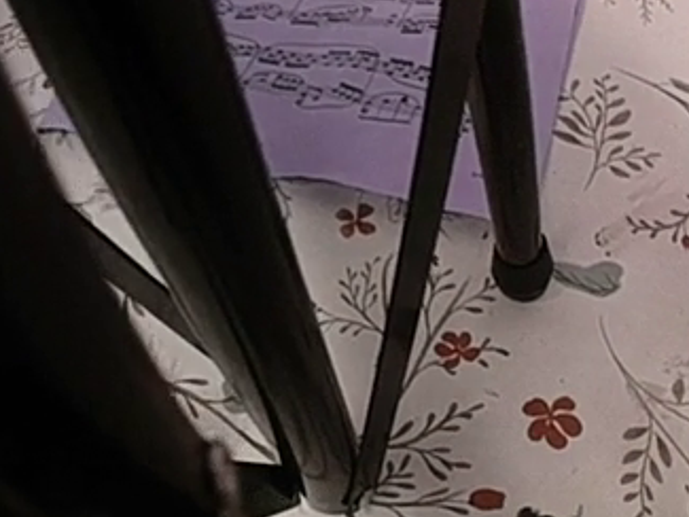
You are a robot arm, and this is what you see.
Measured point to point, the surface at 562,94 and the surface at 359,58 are 8.2 centimetres apart.
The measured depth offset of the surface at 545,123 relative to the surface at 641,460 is 6.9 centimetres.
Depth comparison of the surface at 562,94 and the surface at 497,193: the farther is the surface at 562,94.
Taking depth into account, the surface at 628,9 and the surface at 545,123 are 8.2 centimetres apart.
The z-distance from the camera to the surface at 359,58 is 28.1 centimetres.
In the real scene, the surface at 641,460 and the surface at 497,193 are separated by 8.6 centimetres, point to point.
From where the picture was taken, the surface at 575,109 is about 25.8 centimetres away.
